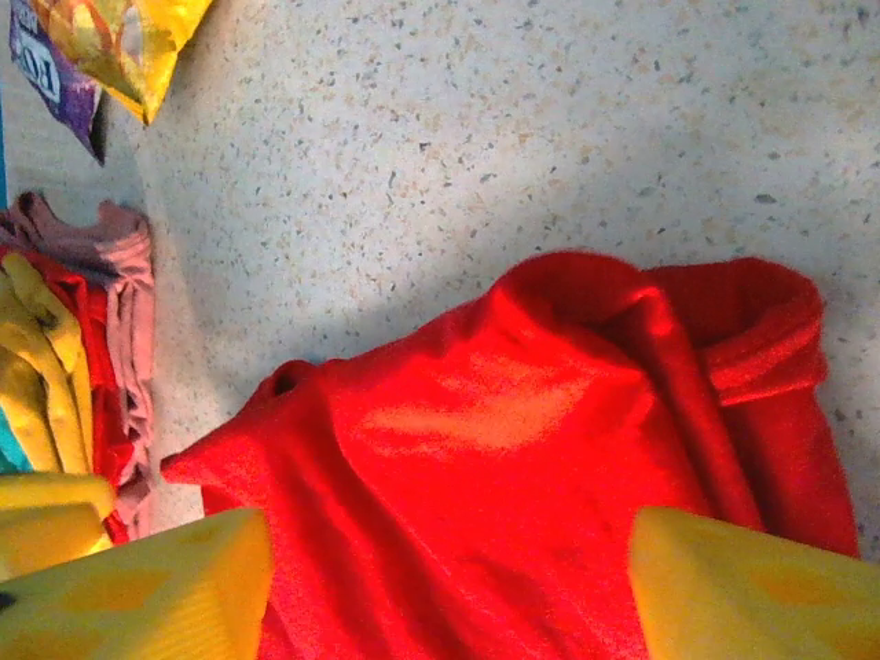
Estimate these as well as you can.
Input: Determine if the end effector, advanced 4.3 inches along its pointing direction, would still be short of the snack packet at pixel [124, 41].
Output: Yep
Input: Which side of the fingers is the snack packet at pixel [124, 41] on, and how far over?
Output: 6 inches left
Input: Still short of the red cloth at pixel [450, 480] after the jaws advance 4 inches straight ahead?
Output: Nope
